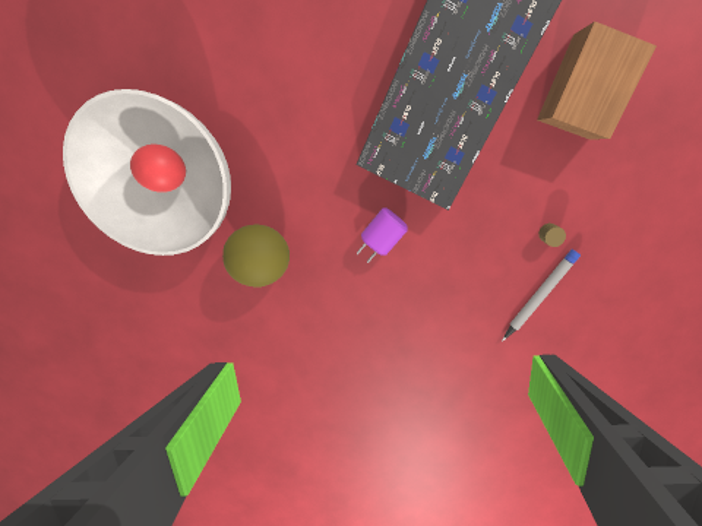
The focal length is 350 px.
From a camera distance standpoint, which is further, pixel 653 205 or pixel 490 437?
pixel 490 437

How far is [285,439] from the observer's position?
1.453ft

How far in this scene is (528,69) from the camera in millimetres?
277

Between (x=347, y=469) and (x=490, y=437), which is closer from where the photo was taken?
(x=490, y=437)

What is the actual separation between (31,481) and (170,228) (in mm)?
433

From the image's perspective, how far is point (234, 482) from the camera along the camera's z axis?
1.567ft

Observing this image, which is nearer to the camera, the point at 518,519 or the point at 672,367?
the point at 672,367

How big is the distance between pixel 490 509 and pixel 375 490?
15.2 centimetres

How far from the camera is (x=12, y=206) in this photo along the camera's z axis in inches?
15.26

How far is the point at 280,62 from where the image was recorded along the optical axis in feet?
1.005

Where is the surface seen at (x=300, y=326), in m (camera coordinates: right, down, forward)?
(-0.051, 0.068, 0.388)

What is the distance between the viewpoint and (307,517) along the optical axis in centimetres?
48.4

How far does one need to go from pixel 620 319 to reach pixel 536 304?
0.316ft

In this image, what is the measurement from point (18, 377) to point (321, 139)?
449mm

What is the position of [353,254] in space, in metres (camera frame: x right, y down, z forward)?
(0.004, -0.008, 0.353)

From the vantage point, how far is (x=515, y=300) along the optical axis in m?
0.343

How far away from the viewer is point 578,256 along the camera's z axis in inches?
12.20
